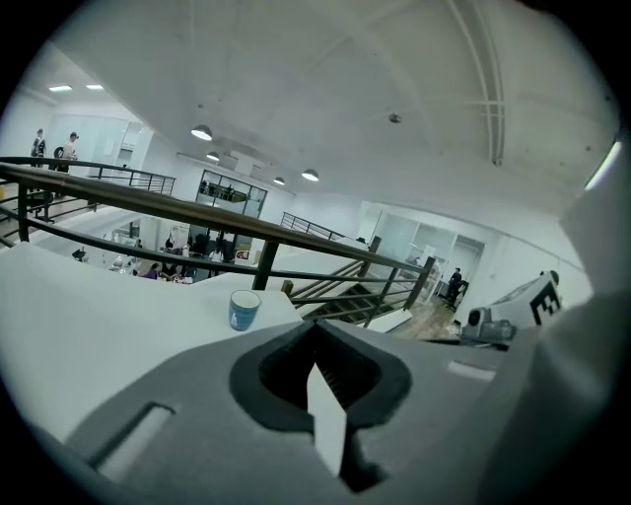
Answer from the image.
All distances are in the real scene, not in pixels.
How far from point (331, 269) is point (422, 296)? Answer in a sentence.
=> The distance from point (422, 296) to point (331, 269) is 3.35m.
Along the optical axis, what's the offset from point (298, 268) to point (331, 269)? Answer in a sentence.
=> The extra depth of point (331, 269) over point (298, 268) is 0.62m.
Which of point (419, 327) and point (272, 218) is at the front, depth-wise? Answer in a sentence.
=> Of point (419, 327) and point (272, 218), the shallower in depth is point (419, 327).
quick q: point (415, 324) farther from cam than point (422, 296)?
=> no
